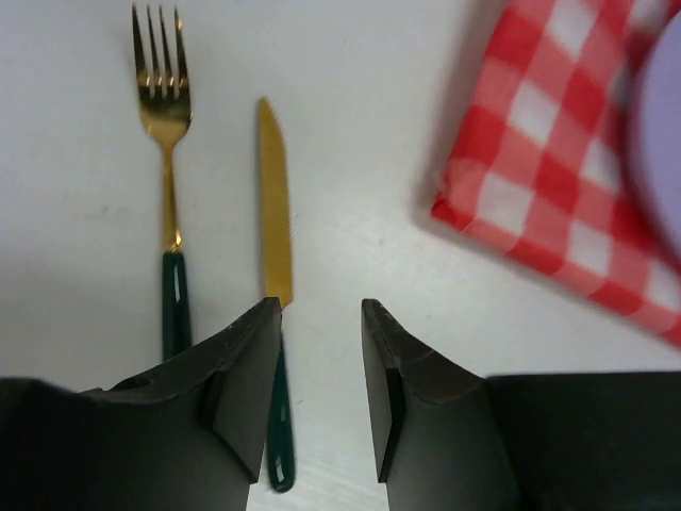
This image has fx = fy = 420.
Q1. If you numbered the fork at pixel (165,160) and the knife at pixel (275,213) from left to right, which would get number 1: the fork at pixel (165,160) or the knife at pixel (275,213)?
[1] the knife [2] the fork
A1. 2

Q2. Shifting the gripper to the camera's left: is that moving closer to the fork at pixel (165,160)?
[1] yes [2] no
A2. 1

